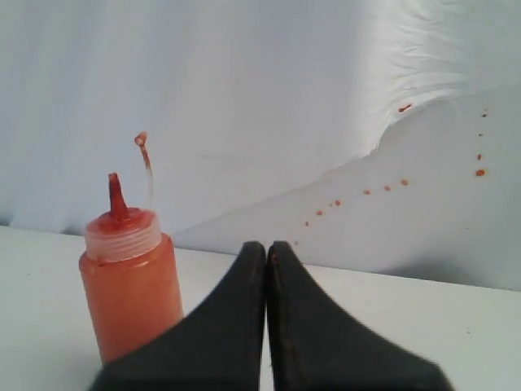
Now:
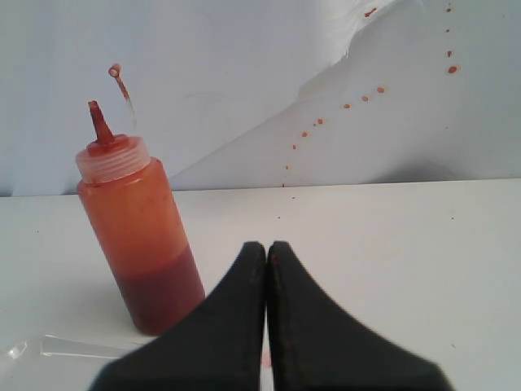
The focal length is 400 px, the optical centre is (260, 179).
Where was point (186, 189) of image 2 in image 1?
[189, 247]
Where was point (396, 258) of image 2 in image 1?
hidden
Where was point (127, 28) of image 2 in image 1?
[156, 84]
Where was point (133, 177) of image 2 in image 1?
[140, 260]
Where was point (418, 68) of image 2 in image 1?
[445, 166]
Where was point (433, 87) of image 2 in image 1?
[459, 188]
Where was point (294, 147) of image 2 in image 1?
[306, 223]
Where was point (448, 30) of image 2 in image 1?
[480, 134]
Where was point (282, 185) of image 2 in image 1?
hidden
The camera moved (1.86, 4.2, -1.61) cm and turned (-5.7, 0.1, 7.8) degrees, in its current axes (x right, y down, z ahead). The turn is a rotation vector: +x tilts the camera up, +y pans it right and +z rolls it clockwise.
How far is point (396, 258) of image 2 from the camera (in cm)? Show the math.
Same point in image 1: hidden, so can't triangulate
Depth by eye ≈ 39.4 cm
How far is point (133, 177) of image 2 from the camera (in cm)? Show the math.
Same point in image 1: (140, 260)
Lens distortion: small
Without the rotation = (140, 260) rotated by (5.7, -0.1, -7.8) degrees = (151, 235)
Parallax in y = 235 - 177 = 58 px
Pixels from centre = 235 - 179 = 56 px
Depth = (focal length × move down - pixels from centre × move ahead) / parallax = (400 × 4.2 - 56 × (-1.61)) / 58 = (1680 - (-90.16)) / 58 = 1770.16 / 58 = 30.5 cm
